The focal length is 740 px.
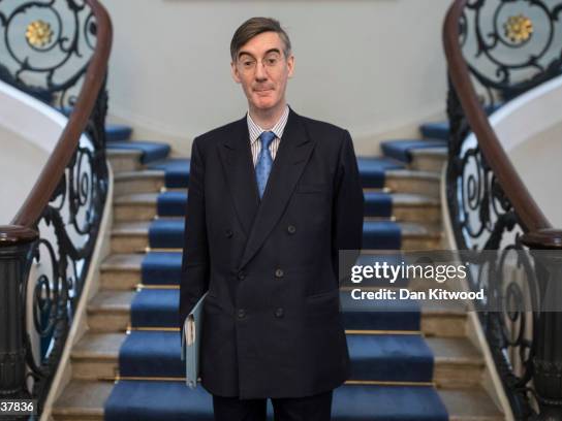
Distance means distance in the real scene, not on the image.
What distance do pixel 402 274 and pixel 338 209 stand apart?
1.82 m

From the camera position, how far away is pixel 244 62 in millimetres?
1844

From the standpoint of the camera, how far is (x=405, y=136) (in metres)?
6.11

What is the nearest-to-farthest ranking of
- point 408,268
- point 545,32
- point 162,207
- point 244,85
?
point 244,85 → point 408,268 → point 162,207 → point 545,32

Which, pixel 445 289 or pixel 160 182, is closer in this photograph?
pixel 445 289

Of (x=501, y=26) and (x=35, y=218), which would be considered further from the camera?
(x=501, y=26)

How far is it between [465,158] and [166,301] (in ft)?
6.07

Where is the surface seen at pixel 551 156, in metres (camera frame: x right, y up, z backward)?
(1.88, 0.38, -5.10)

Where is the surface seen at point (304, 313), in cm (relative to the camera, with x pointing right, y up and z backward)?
(6, -27, -190)

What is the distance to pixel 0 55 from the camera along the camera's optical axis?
6.20 m

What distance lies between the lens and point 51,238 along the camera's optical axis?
543 centimetres

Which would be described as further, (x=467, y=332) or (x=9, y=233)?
(x=467, y=332)

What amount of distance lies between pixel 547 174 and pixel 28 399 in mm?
3727

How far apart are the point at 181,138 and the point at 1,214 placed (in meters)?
1.56

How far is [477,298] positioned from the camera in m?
3.86

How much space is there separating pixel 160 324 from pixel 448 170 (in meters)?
1.93

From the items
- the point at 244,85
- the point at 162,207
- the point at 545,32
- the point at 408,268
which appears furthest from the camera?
the point at 545,32

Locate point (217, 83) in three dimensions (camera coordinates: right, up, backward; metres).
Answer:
(-0.53, 1.07, -6.14)

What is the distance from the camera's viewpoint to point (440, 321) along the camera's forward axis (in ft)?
13.1

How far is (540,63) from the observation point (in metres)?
6.07

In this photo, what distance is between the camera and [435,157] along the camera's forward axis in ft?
16.4

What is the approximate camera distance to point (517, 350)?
473 cm

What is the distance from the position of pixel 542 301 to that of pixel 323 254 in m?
1.23
